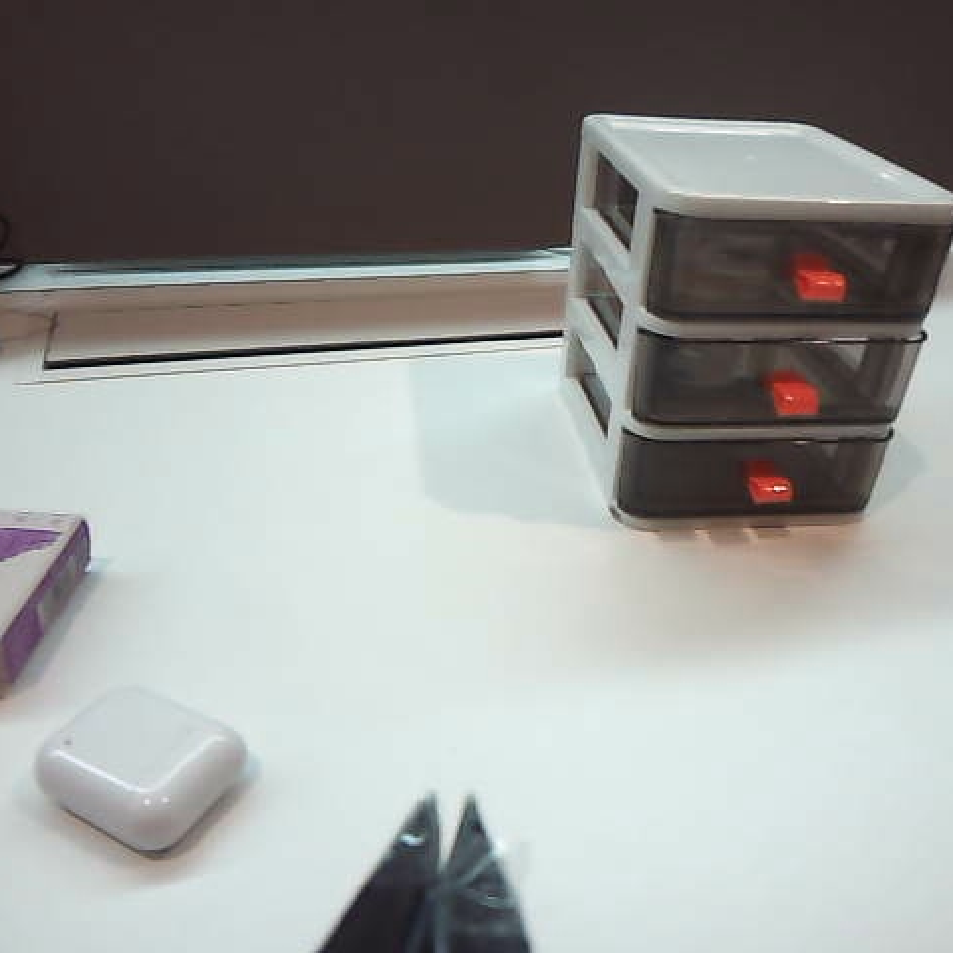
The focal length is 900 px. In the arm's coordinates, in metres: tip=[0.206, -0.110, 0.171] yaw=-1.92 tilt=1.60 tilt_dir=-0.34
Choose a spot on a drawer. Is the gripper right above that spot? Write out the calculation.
Drawer: pixel (844, 378)
Spot straight below the gripper: below the image
Gap right in the image ~ 0.144 m
Gap up in the image ~ 0.307 m
Image right, in the arm's axes = (cos(yaw), sin(yaw)) = (cos(-1.92), sin(-1.92)) = (-0.342, -0.940)
Image up, in the arm's axes = (-sin(yaw), cos(yaw)) = (0.940, -0.342)
Move = gap right * image right + gap up * image up = 0.144 * (-0.342, -0.940) + 0.307 * (0.940, -0.342) = (0.239, -0.240) m
New position = tip + move = (0.206, -0.110) + (0.239, -0.240) = (0.445, -0.350) m
Distance to move = sqrt(0.239**2 + (-0.240)**2) = 0.339 m
Lined up (within 0.02 m)? 0.339 >= 0.02, so no
